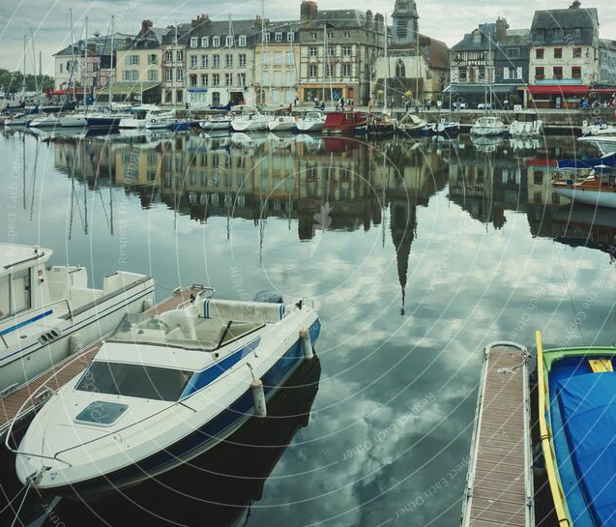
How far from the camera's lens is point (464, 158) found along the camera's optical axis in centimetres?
4552

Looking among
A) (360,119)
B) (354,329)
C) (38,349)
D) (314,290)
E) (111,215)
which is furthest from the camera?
(360,119)

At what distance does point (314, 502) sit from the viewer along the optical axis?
795 cm

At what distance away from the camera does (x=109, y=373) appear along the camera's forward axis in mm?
8862

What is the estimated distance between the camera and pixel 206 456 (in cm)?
893

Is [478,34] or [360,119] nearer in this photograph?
[360,119]

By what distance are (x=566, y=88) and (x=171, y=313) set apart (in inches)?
2504

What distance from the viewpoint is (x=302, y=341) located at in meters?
11.5

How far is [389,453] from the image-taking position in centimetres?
886

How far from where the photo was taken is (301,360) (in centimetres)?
1156

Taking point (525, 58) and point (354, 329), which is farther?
point (525, 58)

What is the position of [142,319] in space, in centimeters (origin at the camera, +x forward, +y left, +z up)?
(1006, 216, -73)

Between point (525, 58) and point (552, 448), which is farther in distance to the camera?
point (525, 58)

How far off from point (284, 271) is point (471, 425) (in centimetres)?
802

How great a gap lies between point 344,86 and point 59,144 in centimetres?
3045

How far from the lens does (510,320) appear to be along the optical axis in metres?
13.5

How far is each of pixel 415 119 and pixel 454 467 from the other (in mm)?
56861

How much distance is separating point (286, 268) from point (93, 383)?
28.5 feet

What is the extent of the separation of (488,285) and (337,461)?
8.01 meters

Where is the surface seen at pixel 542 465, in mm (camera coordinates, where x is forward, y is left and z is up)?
(8154, -2494, -2154)

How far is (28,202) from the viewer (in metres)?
28.1

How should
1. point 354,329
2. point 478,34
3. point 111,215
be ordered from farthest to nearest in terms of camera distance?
point 478,34
point 111,215
point 354,329

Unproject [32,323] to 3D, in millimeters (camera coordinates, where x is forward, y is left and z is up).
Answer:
(10789, 3852, -838)
